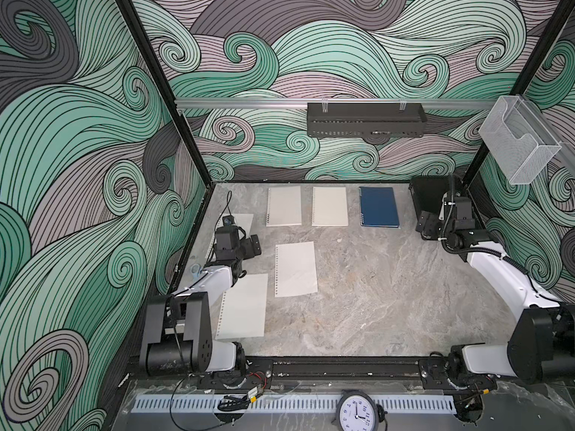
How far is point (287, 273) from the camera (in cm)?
94.3
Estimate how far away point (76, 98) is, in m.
0.615
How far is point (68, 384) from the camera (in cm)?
59.6
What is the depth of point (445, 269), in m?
0.957
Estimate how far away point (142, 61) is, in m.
0.839
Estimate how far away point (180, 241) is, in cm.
105.8
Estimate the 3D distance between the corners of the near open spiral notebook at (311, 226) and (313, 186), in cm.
20.5
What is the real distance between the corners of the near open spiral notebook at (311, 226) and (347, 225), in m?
0.143
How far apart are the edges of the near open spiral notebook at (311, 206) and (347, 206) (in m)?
0.147
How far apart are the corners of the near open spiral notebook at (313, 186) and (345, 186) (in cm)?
14.6
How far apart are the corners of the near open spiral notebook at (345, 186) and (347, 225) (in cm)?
20.1
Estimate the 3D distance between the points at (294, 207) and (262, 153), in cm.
27.3
